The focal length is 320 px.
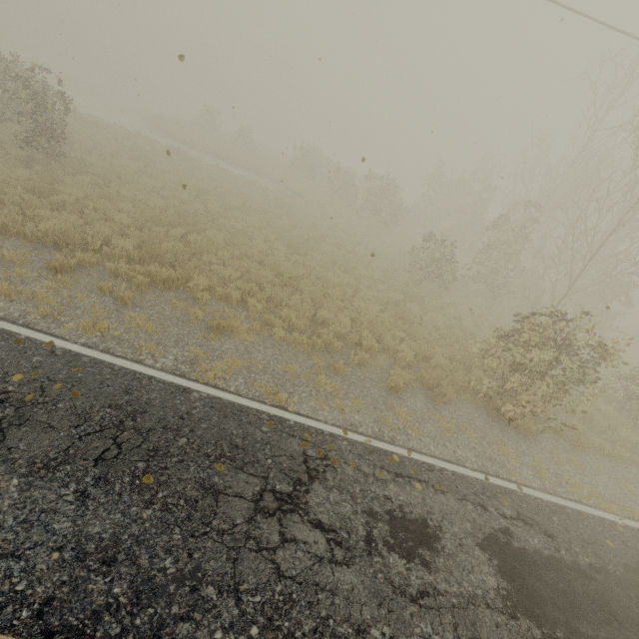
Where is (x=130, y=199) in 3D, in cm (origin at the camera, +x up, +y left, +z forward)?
(452, 710, 1199)

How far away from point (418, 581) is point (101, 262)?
32.0 ft

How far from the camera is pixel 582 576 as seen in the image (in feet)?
17.7

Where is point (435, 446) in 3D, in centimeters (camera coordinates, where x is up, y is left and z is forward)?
(-281, -257, 706)

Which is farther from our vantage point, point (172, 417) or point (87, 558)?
point (172, 417)

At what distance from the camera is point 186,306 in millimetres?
8195

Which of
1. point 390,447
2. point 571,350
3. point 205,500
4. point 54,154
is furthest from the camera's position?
point 54,154

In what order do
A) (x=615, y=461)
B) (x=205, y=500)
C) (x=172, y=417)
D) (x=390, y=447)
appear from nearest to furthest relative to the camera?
1. (x=205, y=500)
2. (x=172, y=417)
3. (x=390, y=447)
4. (x=615, y=461)

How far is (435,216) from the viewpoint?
30.0 m

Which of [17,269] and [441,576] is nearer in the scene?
[441,576]

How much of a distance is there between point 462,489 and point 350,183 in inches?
987

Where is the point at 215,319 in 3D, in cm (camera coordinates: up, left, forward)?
(1, 267, 816)

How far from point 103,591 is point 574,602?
6.59 metres

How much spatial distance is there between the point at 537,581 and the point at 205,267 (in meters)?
10.4

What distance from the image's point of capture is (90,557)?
11.4 feet

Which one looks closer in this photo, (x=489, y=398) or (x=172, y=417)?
(x=172, y=417)

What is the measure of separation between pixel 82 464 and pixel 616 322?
33.1 metres

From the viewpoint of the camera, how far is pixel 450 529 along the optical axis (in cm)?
528

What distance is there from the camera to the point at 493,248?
1739 cm

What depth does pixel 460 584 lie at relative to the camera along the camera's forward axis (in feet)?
15.0

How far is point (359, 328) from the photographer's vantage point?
9617mm
